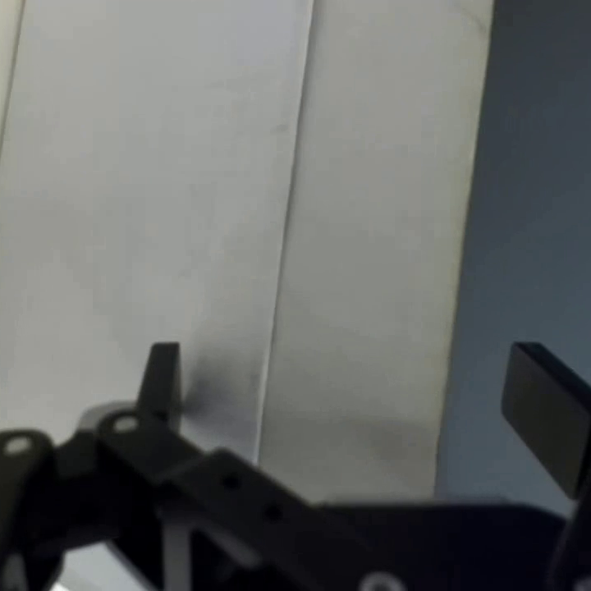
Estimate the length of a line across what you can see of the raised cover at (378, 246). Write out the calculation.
Real size ≈ 4.0 cm
Edge pixels: (286, 235), (460, 256)
Apparent size = √((460 - 286)² + (256 - 235)²) = 175 px
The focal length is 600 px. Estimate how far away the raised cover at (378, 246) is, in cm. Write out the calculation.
Depth = focal length · real size / apparent size = 600 · 4.0 / 175 = 13.7 cm
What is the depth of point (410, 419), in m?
0.136
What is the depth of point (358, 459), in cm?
13.9
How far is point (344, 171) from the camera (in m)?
0.142
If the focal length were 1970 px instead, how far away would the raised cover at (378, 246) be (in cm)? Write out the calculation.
Depth = focal length · real size / apparent size = 1970 · 4.0 / 175 = 45.0 cm
